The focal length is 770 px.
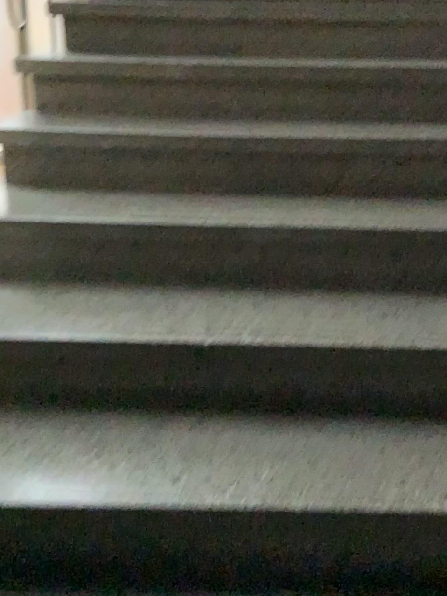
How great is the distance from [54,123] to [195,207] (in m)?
0.57

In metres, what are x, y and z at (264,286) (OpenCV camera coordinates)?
(0.10, -0.03, 1.78)

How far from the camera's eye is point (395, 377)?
1525 mm

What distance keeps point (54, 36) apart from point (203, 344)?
1525 mm

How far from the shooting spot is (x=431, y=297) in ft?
5.75

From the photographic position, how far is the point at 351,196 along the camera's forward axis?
78.7 inches

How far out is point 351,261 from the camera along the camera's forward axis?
1.75m

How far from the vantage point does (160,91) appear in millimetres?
2306

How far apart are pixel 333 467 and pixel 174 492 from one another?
0.29m

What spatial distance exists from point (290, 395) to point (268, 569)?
0.35m

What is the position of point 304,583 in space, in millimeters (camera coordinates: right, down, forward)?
(140, 488, 1341)

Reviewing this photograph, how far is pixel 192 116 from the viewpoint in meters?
2.30

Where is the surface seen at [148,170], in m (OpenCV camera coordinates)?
(-0.20, -0.34, 2.07)

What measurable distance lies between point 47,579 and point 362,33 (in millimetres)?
1942

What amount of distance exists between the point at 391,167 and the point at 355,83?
1.41 feet

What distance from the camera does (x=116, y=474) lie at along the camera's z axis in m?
1.38

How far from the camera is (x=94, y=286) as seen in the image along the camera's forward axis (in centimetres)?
180

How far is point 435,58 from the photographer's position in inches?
94.3
